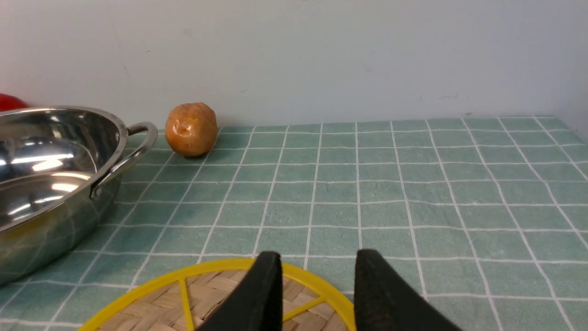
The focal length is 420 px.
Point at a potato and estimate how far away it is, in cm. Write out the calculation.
Position in the image: (191, 128)
Edges: (164, 129), (217, 129)
Size in pixels = 217 - 164 = 53 px
Physical size ~ 6.1 cm
Distance = focal length * physical size / size in pixels = 420 * 6.1 / 53 = 48.3 cm
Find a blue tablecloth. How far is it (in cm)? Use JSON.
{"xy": [413, 193], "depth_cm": 40.2}
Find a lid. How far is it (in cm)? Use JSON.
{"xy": [183, 299], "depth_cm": 29.4}
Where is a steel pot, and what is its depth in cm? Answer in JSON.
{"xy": [55, 184], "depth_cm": 46.7}
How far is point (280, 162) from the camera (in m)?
0.484
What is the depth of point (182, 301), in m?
0.293
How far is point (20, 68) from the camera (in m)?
0.545
